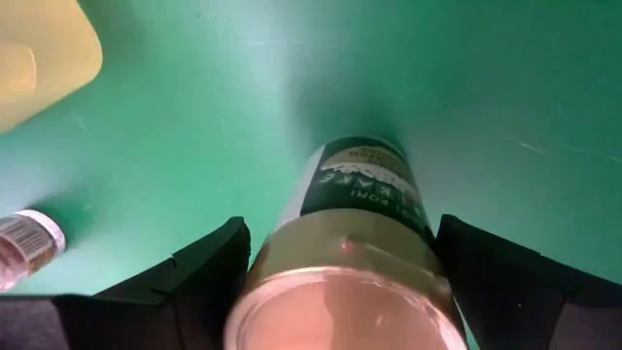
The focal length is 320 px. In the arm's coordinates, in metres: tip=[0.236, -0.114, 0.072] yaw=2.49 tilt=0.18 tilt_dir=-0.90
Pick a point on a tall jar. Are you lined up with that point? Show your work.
Tall jar: at (351, 254)
Where the gripper would land: (343, 233)
Error right in the picture: about 0.004 m
Error up in the picture: about 0.014 m, ignoring height (the point only appears below the landing spot because of the viewpoint)
Picture right, in the arm's axes = (cos(yaw), sin(yaw)) = (cos(2.49), sin(2.49)) = (-0.795, 0.606)
Picture up, in the arm's axes = (-sin(yaw), cos(yaw)) = (-0.606, -0.795)
Move = error right * picture right + error up * picture up = 0.004 * (-0.795, 0.606) + 0.014 * (-0.606, -0.795) = (-0.012, -0.009) m
Goal = tip + move = (0.236, -0.114) + (-0.012, -0.009) = (0.224, -0.123) m
Length of the move = sqrt((-0.012)^2 + (-0.009)^2) = 0.015 m
Lined up (within 0.02 m)? 0.015 < 0.02, so yes
